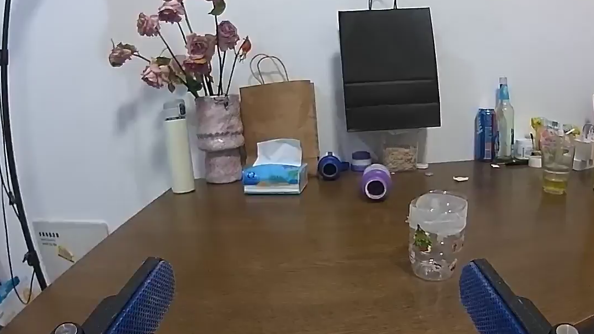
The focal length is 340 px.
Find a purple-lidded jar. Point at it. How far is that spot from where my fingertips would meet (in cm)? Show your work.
Where the fingertips would meet: pixel (316, 250), depth: about 13.1 cm
Purple-lidded jar: pixel (377, 177), depth: about 66.4 cm
Ahead = object depth - fingertip depth = 66.4 - 13.1 = 53.3 cm
Right of the fingertips: about 12.1 cm
Down from the fingertips: about -0.4 cm
Total distance = sqrt(ahead^2 + right^2 + down^2) = sqrt(53.3^2 + 12.1^2 + (-0.4)^2) = 54.7 cm
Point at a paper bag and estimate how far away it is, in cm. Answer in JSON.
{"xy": [277, 110], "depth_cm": 91.3}
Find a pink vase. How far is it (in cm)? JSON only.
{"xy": [218, 120], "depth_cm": 85.1}
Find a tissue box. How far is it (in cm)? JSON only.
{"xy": [258, 177], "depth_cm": 75.7}
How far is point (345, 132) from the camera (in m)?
0.99
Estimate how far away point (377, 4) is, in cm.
91.6
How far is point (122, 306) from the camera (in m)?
0.08
